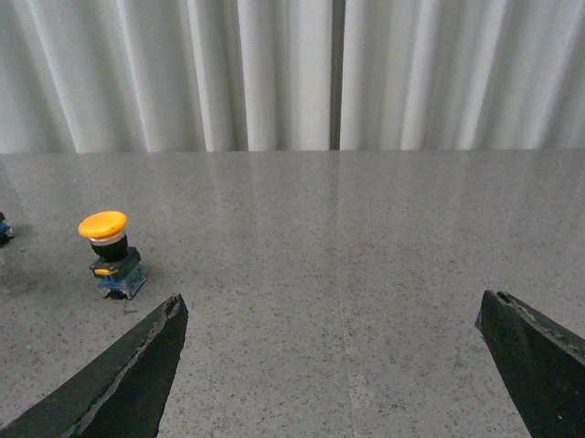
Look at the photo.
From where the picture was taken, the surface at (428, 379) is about 26.1 cm away.
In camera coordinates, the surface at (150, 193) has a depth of 53.8 cm.
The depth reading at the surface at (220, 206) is 49.7 cm.
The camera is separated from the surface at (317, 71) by 63.5 cm.
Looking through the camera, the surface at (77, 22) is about 61.9 cm away.
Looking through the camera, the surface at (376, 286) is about 35.1 cm away.
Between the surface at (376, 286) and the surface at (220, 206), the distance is 24.5 cm.
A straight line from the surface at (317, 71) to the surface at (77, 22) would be 42.2 cm long.
